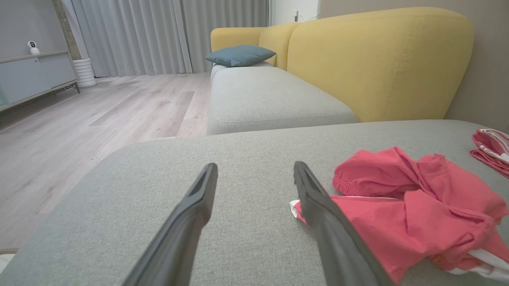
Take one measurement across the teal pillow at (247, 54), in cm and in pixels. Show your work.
Physical size ≈ 65.1 cm
Endpoints: (205, 58), (275, 53)
Size in the image = √((275 - 205)² + (58 - 53)²) = 70 px
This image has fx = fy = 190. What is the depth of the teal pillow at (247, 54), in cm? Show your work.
Distance from the camera = focal length × physical size / size in the image = 190 × 65.1 / 70 = 176.7 cm
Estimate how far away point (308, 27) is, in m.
1.214
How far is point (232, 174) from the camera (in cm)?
33.1
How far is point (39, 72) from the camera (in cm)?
179.1
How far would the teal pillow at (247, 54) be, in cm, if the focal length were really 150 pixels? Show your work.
Distance from the camera = focal length × physical size / size in the image = 150 × 65.1 / 70 = 139.5 cm
